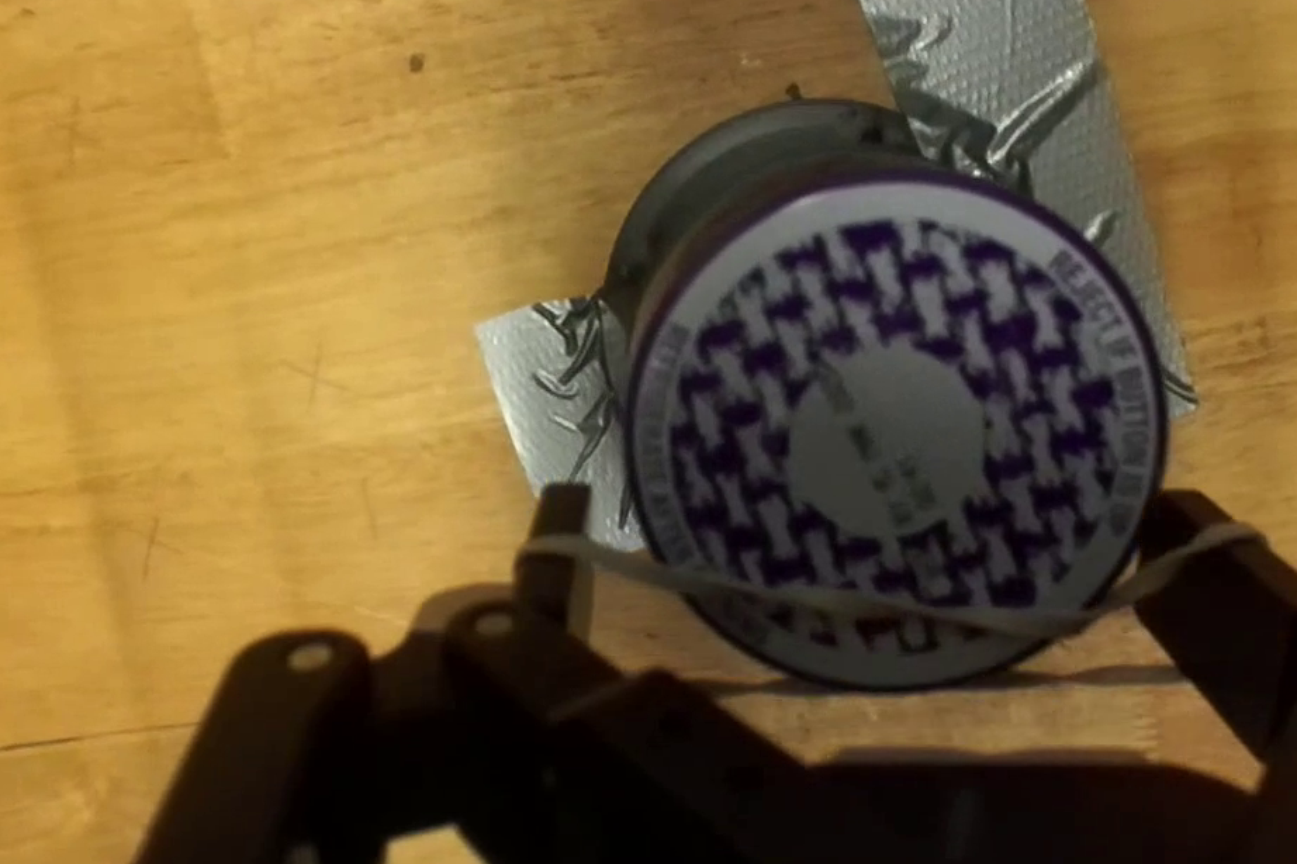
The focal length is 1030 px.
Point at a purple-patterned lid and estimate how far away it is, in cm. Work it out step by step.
Pixel: (898, 405)
Endpoints: (634, 355), (1164, 416)
Apparent size = sqrt((1164 - 634)^2 + (416 - 355)^2) = 533 px
Real size: about 7.0 cm
Distance from the camera = focal length * real size / apparent size = 1030 * 7.0 / 533 = 13.5 cm
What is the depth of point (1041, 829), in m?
0.087
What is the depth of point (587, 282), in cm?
25.8
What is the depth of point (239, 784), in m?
0.089
